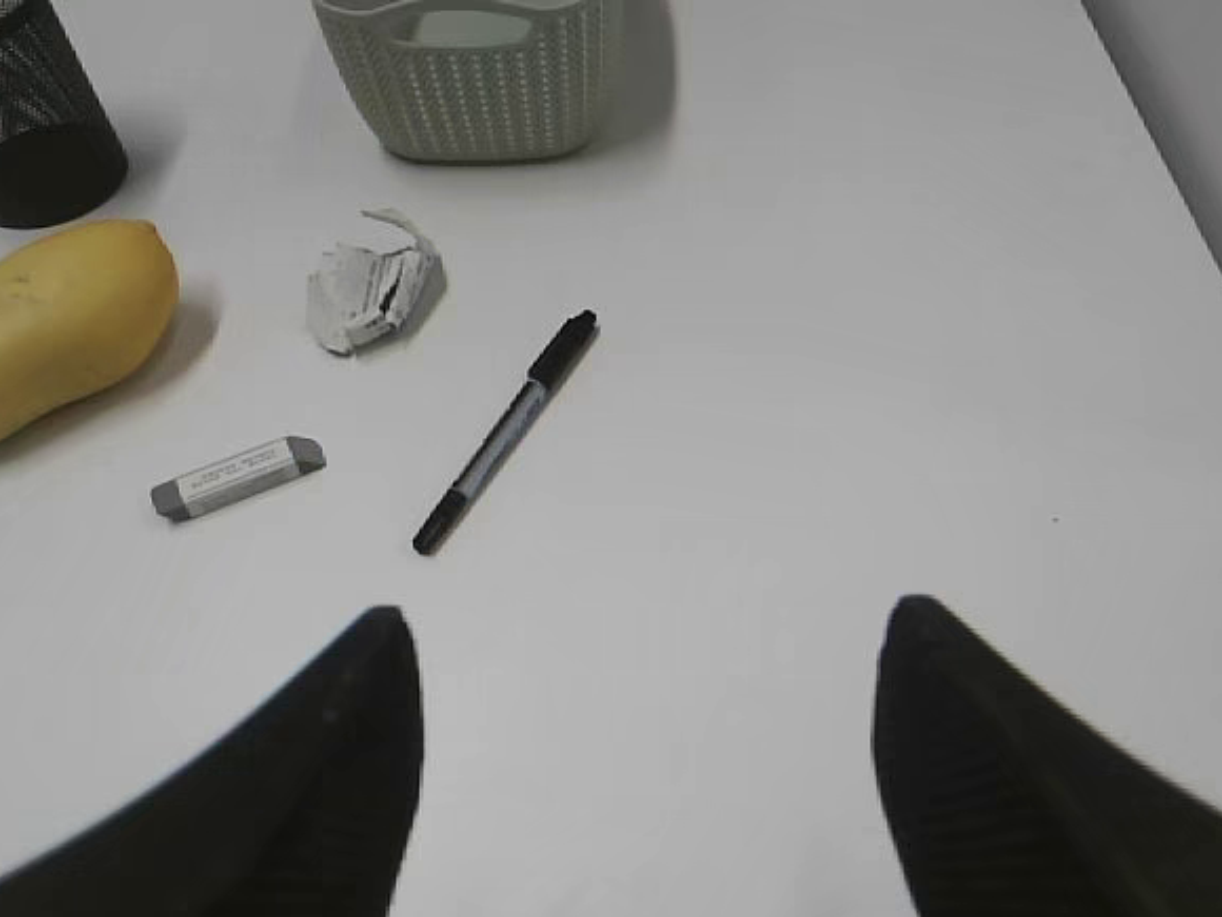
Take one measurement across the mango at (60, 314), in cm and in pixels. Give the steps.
True span ≈ 6.2 cm
Opposite edges: (27, 248), (98, 389)
Apparent span = √((98 - 27)² + (389 - 248)²) = 158 px
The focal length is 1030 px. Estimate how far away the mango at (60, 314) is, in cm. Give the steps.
Distance = focal length · true span / apparent span = 1030 · 6.2 / 158 = 40.4 cm
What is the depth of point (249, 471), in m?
0.41
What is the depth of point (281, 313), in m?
0.48
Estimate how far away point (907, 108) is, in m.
0.56
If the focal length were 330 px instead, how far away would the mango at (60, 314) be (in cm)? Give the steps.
Distance = focal length · true span / apparent span = 330 · 6.2 / 158 = 12.9 cm
